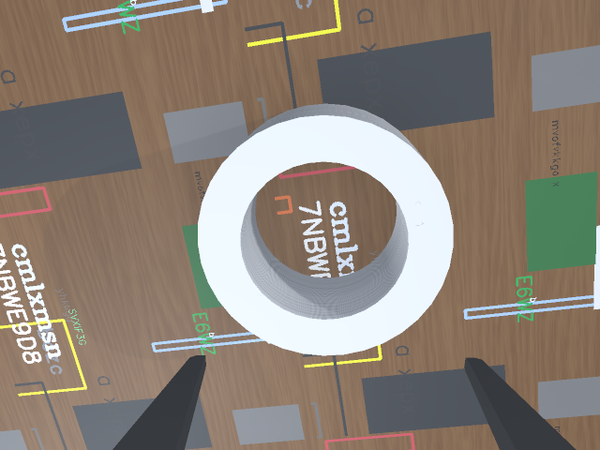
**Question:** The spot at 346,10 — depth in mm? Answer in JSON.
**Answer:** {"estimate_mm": 251}

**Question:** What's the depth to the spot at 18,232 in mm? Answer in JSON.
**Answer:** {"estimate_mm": 299}

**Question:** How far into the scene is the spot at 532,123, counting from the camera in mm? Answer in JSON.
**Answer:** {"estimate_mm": 262}

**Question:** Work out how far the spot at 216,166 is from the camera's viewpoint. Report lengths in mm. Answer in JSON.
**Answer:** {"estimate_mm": 280}

